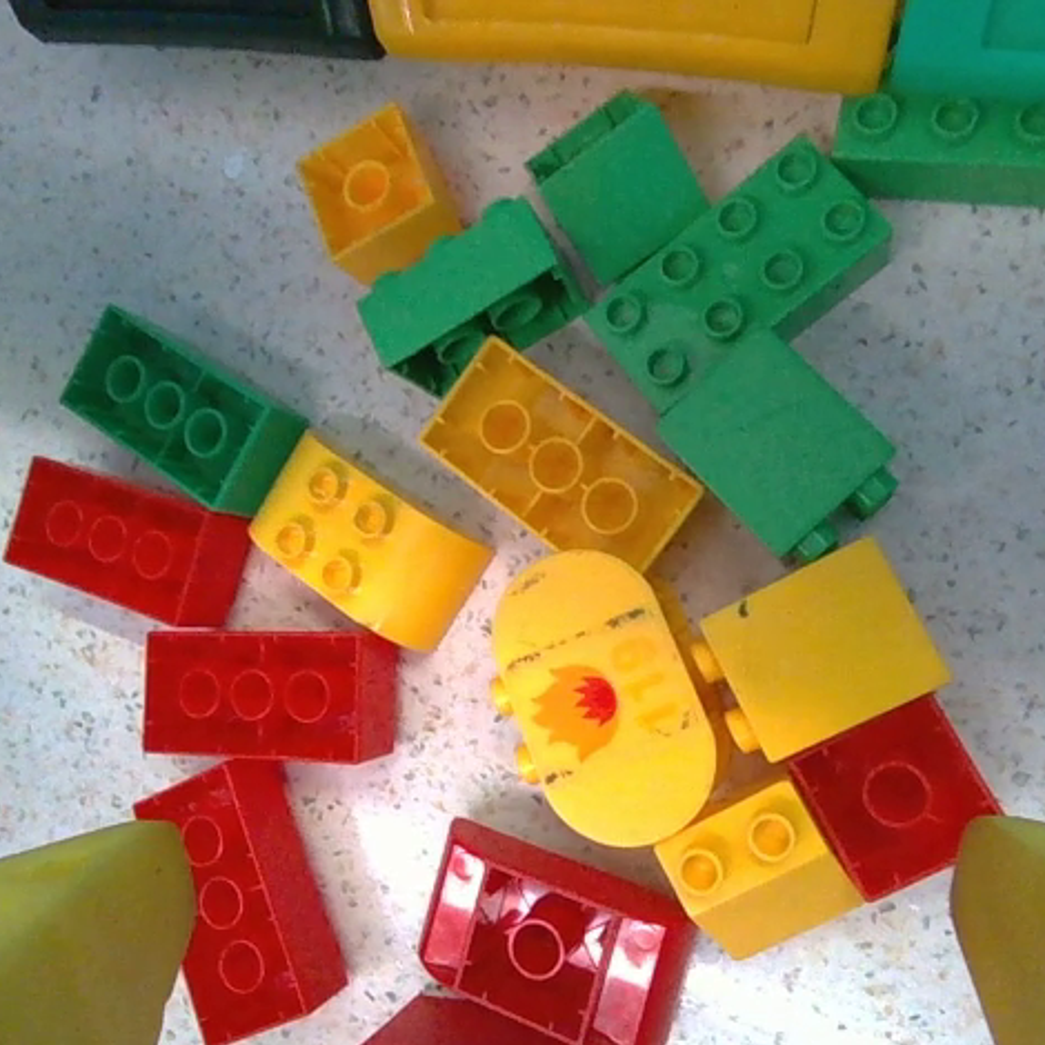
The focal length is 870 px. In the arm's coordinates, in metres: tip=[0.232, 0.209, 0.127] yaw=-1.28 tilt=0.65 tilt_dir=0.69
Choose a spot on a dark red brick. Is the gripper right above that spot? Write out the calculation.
Dark red brick: pixel (552, 932)
Going straight down, the gripper lands at: (690, 766)
Gap right in the image ≈ -0.033 m
Gap up in the image ≈ -0.038 m
Image right, in the arm's axes = (cos(yaw), sin(yaw)) = (cos(-1.28), sin(-1.28)) = (0.287, -0.958)
Image up, in the arm's axes = (-sin(yaw), cos(yaw)) = (0.958, 0.287)
Move = gap right × image right + gap up × image up = -0.033 × (0.287, -0.958) + (-0.038) × (0.958, 0.287) = (-0.046, 0.021) m
Goal = tip + move = (0.232, 0.209) + (-0.046, 0.021) = (0.186, 0.230) m
Distance to move = √((-0.046)² + 0.021²) = 0.051 m
Lined up (within 0.02 m)? 0.051 ≥ 0.02, so no
